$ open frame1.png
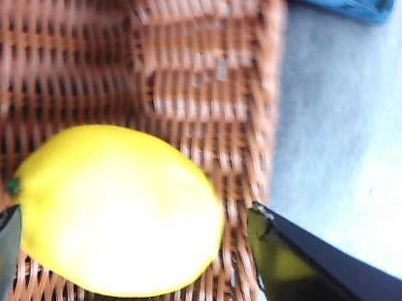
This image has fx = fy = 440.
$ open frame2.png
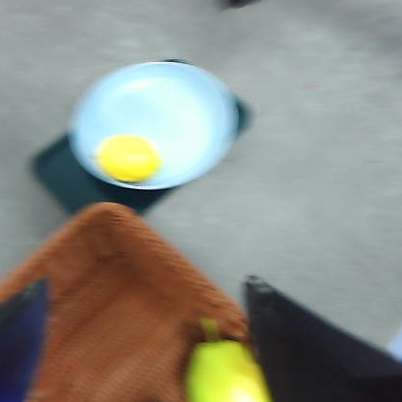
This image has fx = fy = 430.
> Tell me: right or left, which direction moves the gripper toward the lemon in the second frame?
left
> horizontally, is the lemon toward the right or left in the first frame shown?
left
